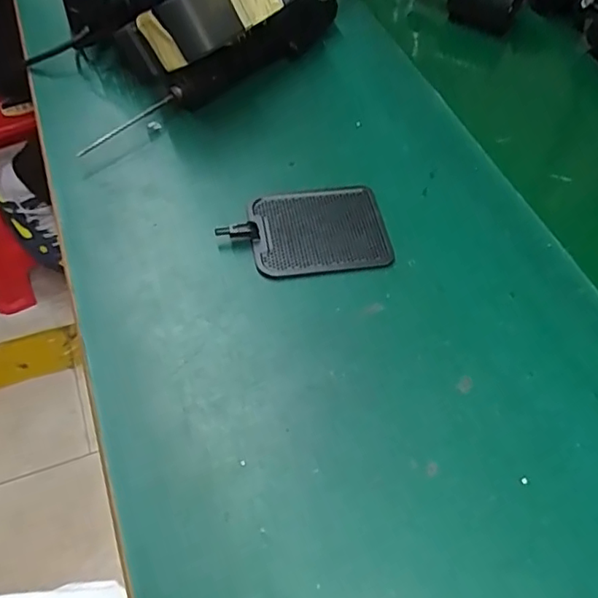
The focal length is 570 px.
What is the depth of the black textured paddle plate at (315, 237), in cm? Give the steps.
Edges: (216, 236), (382, 218)
Physical span ~ 12.2 cm
Span in the image = sqrt((382 - 216)**2 + (236 - 218)**2) = 167 px
Depth = focal length * physical span / span in the image = 570 * 12.2 / 167 = 41.6 cm
